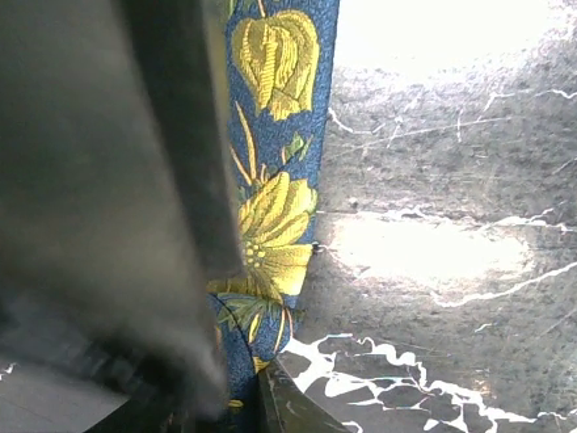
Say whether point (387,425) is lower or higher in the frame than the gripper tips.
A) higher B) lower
B
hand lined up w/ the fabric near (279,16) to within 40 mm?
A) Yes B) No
B
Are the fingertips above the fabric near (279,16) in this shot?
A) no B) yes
A
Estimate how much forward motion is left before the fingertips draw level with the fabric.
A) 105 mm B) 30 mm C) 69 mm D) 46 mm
B
